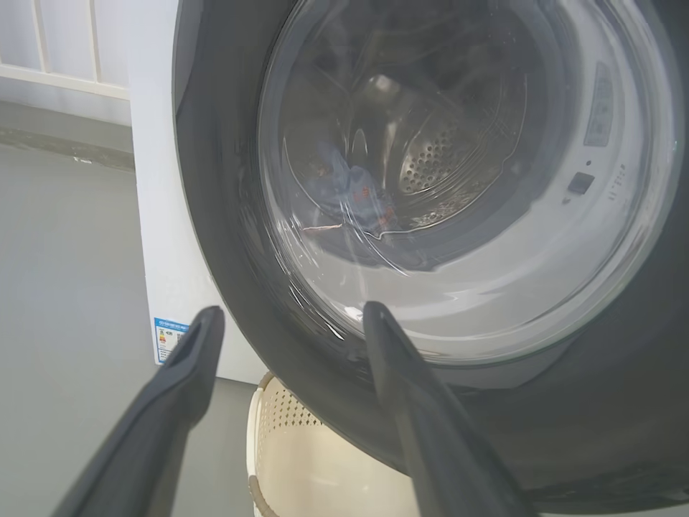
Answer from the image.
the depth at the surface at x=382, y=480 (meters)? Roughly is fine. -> roughly 0.53 meters
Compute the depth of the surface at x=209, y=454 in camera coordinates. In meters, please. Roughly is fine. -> roughly 0.48 meters
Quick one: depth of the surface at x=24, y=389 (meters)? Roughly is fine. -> roughly 0.47 meters
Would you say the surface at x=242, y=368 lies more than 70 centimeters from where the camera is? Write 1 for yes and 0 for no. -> 0
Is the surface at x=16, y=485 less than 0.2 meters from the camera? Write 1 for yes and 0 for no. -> 0
